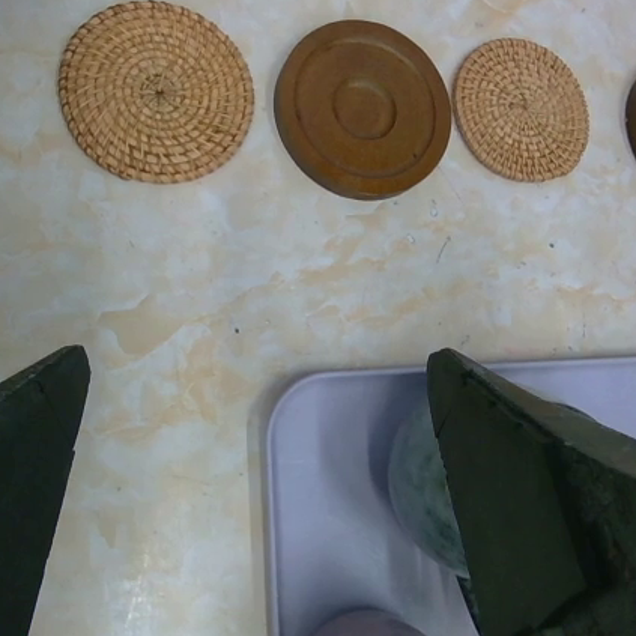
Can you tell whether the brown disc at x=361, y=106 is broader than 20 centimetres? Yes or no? no
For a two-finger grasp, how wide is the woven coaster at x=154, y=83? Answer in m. around 0.106 metres
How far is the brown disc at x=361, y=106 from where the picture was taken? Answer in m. around 0.347 metres
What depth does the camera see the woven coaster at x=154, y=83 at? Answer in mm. around 322 millimetres
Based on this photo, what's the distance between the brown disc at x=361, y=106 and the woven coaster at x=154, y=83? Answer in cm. around 12.1 centimetres
